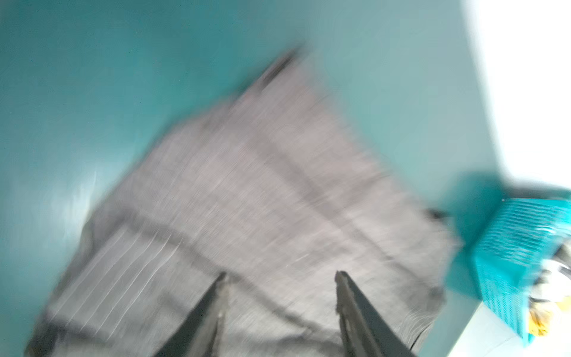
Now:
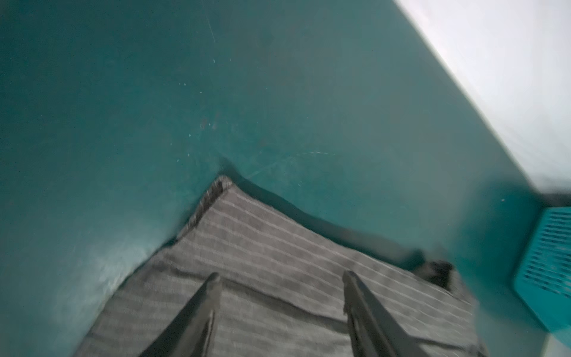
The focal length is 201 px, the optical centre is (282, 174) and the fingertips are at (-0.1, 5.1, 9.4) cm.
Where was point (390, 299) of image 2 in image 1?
[394, 223]
